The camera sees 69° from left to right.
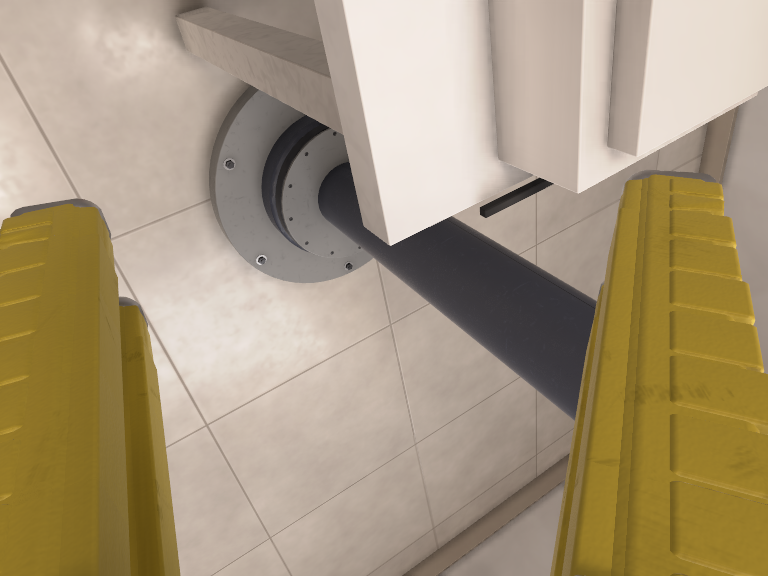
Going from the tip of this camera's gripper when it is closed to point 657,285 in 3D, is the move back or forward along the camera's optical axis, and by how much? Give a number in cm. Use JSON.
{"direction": "back", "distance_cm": 5.1}

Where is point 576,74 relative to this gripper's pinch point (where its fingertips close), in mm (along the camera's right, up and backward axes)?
(145, 147, -261)

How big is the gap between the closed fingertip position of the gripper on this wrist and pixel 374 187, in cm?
34.8

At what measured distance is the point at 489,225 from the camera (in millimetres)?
1755

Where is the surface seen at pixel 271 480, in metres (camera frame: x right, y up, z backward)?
(-0.353, -0.604, -1.761)

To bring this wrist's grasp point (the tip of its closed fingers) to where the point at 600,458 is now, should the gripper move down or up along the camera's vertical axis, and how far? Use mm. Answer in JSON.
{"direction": "down", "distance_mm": 29}

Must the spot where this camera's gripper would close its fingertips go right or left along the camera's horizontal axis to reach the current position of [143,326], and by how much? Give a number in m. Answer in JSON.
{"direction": "left", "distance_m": 0.059}

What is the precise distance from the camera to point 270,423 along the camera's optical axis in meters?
1.647

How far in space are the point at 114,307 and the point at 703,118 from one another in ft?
1.594

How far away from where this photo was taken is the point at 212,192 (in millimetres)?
1211

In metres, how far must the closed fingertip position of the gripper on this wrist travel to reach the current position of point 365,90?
0.318

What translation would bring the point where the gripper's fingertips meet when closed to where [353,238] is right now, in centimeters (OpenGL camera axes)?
(-5.7, 9.2, -98.6)

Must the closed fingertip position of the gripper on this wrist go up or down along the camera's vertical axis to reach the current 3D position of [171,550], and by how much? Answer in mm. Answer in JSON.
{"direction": "down", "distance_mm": 56}

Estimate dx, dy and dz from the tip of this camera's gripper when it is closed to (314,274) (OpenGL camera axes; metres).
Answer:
(-0.172, 0.026, -1.280)

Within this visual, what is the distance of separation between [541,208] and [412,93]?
148.6 cm

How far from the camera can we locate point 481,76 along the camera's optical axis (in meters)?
0.482

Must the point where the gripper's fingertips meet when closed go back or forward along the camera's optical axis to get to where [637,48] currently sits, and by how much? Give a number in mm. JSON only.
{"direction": "forward", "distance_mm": 244}

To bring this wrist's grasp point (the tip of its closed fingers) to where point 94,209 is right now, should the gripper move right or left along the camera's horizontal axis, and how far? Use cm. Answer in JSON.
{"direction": "left", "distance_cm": 6.3}

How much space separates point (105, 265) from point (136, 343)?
27mm

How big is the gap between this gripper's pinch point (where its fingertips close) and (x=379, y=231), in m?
0.376
